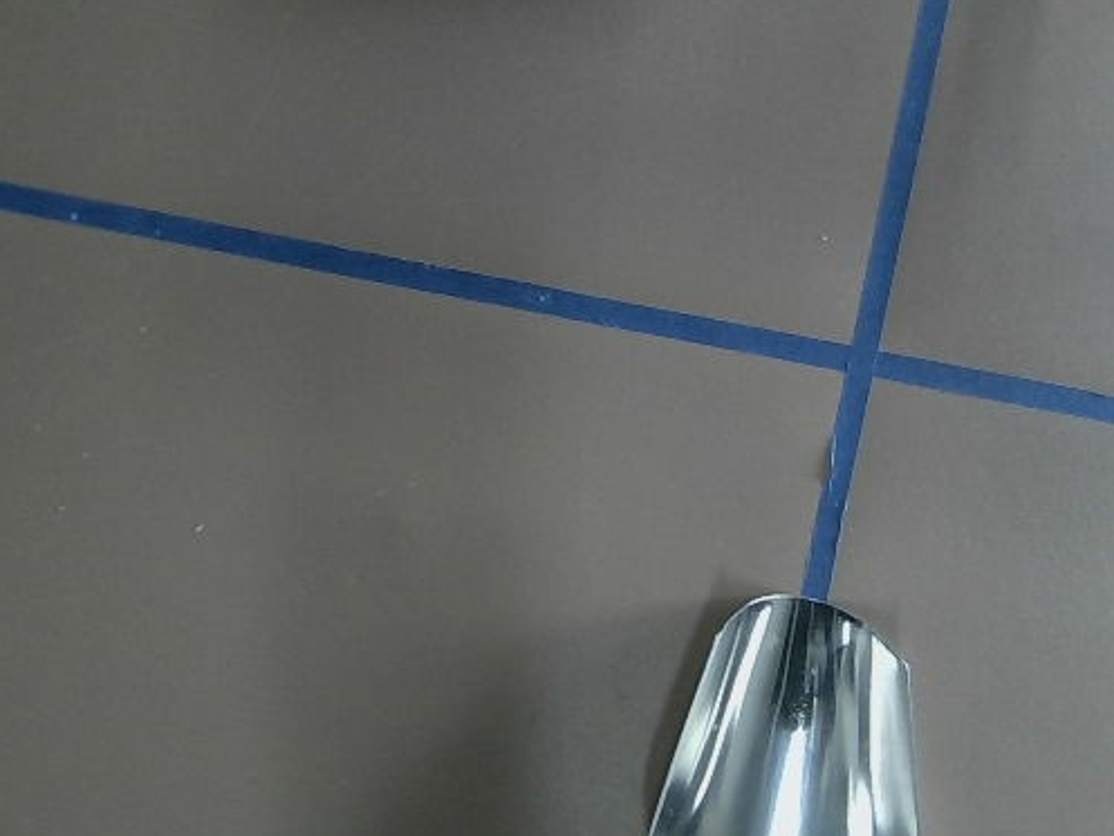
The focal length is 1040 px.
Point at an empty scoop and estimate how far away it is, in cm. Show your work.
Location: (790, 796)
Edge pixels: (664, 784), (915, 784)
Size in the image = 915 − 664 = 251 px
Actual size ≈ 8.9 cm
Depth = focal length × actual size / size in the image = 1040 × 8.9 / 251 = 36.9 cm
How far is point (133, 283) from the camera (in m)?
0.369
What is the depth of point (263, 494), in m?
0.373
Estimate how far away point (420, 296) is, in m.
0.372
